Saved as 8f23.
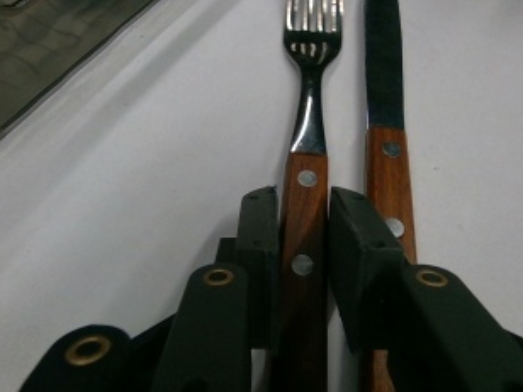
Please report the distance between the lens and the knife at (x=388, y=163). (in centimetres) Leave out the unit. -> 11.3
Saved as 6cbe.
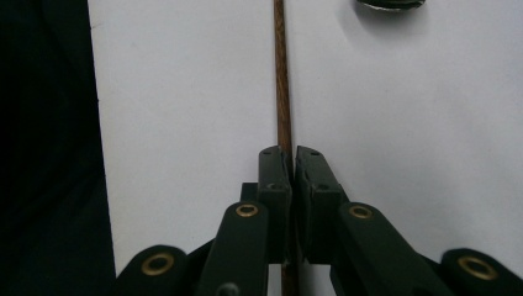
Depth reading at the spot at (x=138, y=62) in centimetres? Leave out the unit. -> 14.0
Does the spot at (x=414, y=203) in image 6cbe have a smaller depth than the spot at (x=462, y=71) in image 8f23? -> Yes
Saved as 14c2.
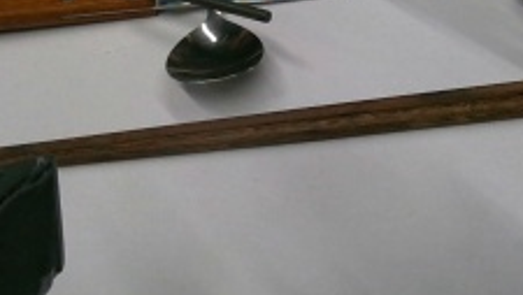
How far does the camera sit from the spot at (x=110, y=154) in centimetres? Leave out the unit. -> 16.6
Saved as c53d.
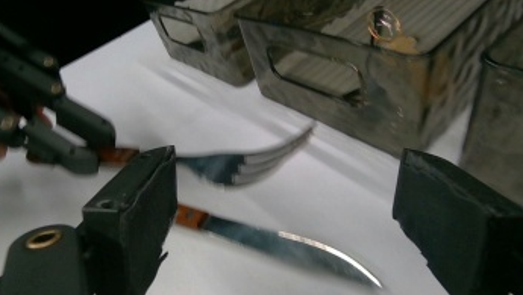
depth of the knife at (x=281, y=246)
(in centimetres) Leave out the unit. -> 18.8
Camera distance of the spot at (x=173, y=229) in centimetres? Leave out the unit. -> 21.7
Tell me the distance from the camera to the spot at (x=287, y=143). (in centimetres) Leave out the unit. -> 24.5
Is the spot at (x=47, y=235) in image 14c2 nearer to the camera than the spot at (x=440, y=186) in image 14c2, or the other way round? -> spot at (x=47, y=235) in image 14c2
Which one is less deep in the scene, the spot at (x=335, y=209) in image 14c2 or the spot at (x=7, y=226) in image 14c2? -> spot at (x=7, y=226) in image 14c2
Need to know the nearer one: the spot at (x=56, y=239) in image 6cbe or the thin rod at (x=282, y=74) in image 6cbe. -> thin rod at (x=282, y=74) in image 6cbe
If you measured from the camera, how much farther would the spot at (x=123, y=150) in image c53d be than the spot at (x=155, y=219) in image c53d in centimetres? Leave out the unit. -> 10.7
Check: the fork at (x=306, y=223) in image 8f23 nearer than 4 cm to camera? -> No
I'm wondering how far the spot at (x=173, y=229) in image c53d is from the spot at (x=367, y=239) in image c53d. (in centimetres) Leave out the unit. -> 12.1
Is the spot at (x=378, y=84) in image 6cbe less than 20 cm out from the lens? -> Yes
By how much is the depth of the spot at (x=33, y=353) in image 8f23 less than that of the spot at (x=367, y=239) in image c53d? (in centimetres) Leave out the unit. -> 8.1
